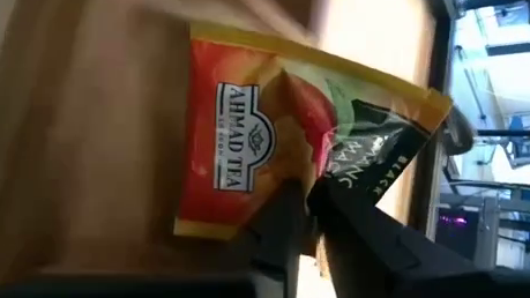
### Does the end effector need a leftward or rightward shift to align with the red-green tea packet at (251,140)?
To reach the red-green tea packet at (251,140), the hand has to go left.

